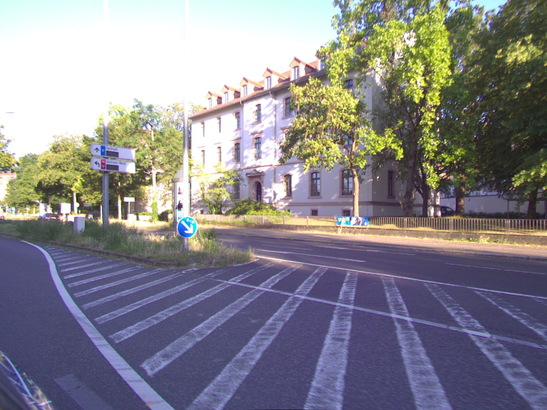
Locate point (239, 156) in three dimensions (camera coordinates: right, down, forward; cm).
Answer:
(-384, -534, 3914)

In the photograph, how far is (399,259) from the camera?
11.1 meters

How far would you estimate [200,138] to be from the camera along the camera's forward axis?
45020 millimetres

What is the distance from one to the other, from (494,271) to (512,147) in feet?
43.0

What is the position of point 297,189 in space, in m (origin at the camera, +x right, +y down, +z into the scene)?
(2.40, -1.50, 33.02)

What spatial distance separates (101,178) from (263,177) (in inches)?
758

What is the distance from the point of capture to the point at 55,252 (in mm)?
12375

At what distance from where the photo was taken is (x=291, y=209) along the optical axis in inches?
1315

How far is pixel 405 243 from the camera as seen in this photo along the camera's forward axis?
54.3ft

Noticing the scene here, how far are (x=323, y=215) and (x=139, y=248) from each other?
2184 centimetres

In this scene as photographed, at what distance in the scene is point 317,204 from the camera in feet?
102

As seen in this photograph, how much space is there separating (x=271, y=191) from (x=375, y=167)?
11249mm

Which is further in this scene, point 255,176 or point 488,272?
point 255,176

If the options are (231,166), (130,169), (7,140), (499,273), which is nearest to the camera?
(499,273)

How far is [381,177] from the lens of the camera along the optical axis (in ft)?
94.0

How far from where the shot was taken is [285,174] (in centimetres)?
3416

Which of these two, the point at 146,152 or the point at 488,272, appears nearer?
the point at 488,272

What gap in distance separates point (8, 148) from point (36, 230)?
1946 cm

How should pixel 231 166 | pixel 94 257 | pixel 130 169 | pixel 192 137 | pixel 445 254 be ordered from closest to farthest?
pixel 94 257, pixel 445 254, pixel 130 169, pixel 231 166, pixel 192 137

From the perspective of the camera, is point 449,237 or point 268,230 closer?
point 449,237

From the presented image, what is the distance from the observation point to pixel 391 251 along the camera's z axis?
47.0 feet

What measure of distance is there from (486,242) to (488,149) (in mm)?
10222

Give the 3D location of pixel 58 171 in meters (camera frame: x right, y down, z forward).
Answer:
(-37.13, -5.62, 60.77)
